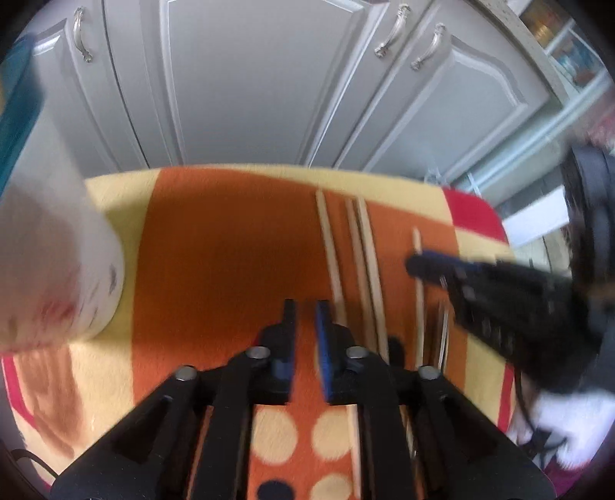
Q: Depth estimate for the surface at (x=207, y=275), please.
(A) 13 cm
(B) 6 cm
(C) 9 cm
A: (A) 13 cm
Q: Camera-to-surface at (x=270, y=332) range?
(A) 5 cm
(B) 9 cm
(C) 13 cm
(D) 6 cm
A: (B) 9 cm
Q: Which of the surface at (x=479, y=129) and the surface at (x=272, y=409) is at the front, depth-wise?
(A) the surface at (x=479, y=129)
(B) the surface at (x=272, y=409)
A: (B) the surface at (x=272, y=409)
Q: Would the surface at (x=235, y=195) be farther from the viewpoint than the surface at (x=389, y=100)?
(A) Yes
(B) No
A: (B) No
